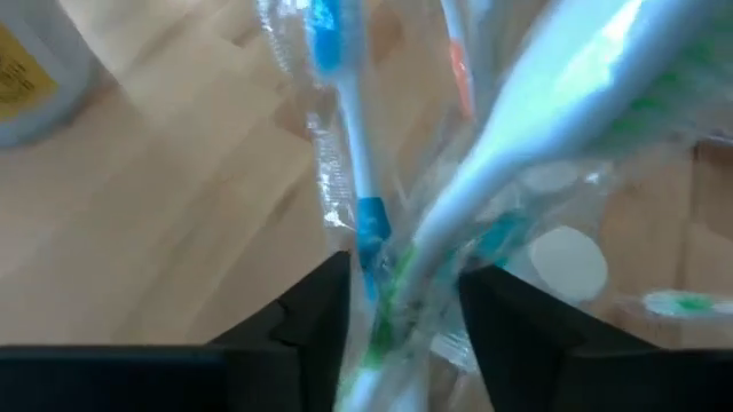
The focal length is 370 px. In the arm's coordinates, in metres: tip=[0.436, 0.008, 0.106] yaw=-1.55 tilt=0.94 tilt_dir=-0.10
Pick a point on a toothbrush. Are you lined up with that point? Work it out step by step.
Toothbrush: pixel (335, 23)
Spot straight below the gripper: (403, 273)
Error right in the picture ≈ -0.026 m
Error up in the picture ≈ 0.030 m
Picture right, in the arm's axes = (cos(yaw), sin(yaw)) = (cos(-1.55), sin(-1.55)) = (0.021, -1.000)
Picture up, in the arm's axes = (-sin(yaw), cos(yaw)) = (1.000, 0.021)
Move = error right · picture right + error up · picture up = -0.026 · (0.021, -1.000) + 0.030 · (1.000, 0.021) = (0.029, 0.027) m
Goal = tip + move = (0.436, 0.008) + (0.029, 0.027) = (0.465, 0.035) m
Distance to move = √(0.029² + 0.027²) = 0.040 m
Lined up (within 0.02 m)? 0.040 ≥ 0.02, so no
